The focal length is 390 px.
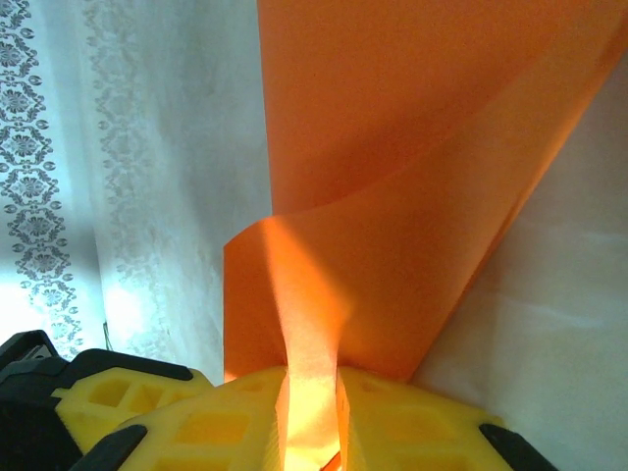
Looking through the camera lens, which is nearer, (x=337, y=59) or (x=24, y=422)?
(x=337, y=59)

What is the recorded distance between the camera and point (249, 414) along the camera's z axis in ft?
0.223

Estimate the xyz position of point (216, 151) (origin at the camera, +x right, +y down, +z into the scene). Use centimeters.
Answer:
(-3.9, -3.5, 15.4)

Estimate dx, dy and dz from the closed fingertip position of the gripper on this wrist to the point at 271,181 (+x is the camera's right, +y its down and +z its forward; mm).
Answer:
(-14, -54, 27)

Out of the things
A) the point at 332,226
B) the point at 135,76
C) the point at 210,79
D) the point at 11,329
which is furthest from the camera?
the point at 11,329

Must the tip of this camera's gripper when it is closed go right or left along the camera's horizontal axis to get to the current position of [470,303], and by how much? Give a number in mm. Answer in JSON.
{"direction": "right", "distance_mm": 28}

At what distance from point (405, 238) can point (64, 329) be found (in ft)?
2.368

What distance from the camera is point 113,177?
36.3cm

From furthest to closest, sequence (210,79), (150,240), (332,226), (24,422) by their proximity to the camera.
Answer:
(150,240) → (210,79) → (24,422) → (332,226)

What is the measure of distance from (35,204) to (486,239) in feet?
2.227

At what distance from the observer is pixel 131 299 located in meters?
0.378

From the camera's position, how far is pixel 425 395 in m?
0.074

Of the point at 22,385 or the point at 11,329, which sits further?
the point at 11,329

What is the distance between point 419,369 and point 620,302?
4.1 cm

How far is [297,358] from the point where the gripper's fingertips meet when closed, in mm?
9

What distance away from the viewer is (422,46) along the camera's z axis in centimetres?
6.9

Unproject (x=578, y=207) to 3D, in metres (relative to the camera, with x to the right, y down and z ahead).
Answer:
(0.037, -0.004, 0.053)

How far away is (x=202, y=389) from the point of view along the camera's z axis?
12.7 cm

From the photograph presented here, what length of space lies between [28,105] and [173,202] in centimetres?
49.5

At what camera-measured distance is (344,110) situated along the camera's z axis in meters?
0.087

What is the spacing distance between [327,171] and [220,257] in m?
0.087

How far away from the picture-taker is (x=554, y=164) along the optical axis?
0.055 metres

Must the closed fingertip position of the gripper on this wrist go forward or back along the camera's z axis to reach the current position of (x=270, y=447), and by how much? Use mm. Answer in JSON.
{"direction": "back", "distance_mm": 29}

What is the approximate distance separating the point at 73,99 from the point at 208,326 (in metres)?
0.546

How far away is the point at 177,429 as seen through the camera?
0.063 m

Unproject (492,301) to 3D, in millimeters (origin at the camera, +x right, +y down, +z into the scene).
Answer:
(31, 11, 66)
